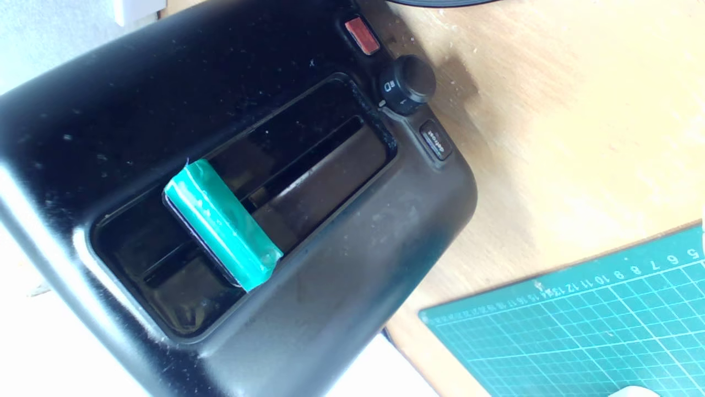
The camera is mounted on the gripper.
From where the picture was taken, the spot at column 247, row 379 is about 20.1 centimeters away.
